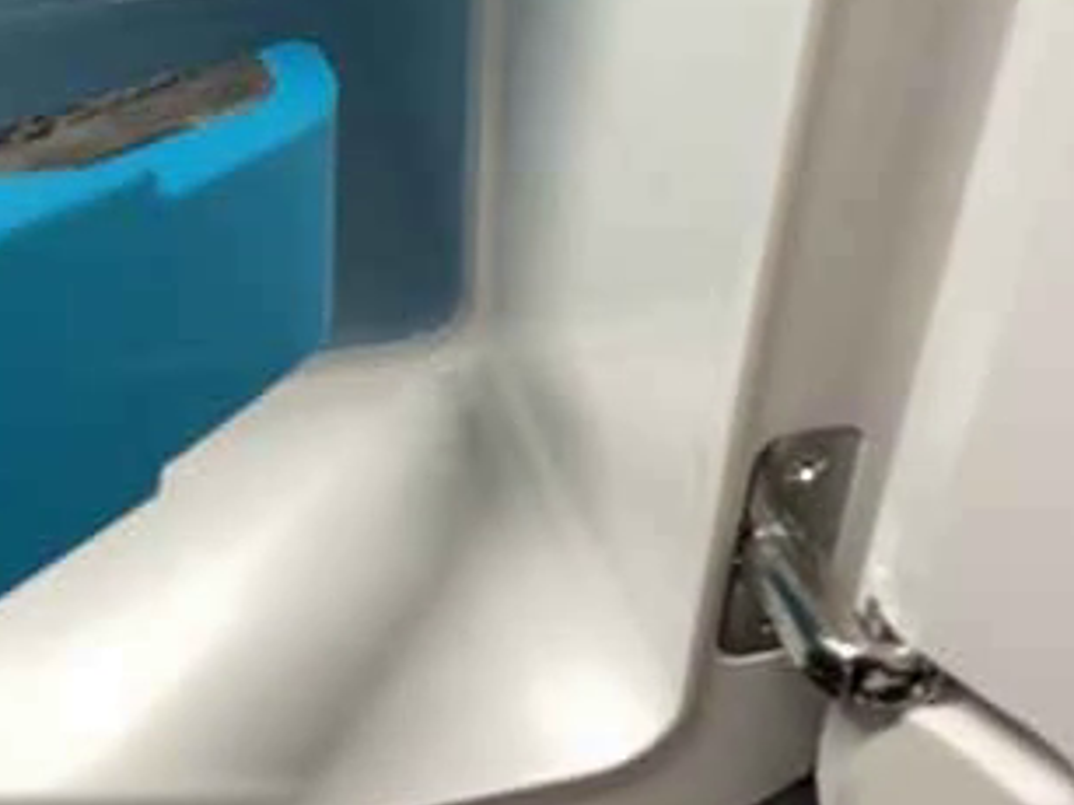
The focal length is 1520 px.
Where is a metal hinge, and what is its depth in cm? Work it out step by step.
Pixel: (848, 652)
Edge pixels: (760, 452), (846, 700)
Size in the image = sqrt((846 - 760)**2 + (700 - 452)**2) = 262 px
Actual size ~ 2.7 cm
Distance = focal length * actual size / size in the image = 1520 * 2.7 / 262 = 15.7 cm
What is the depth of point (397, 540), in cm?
22.1
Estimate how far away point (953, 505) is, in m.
0.147
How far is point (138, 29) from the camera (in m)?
0.343
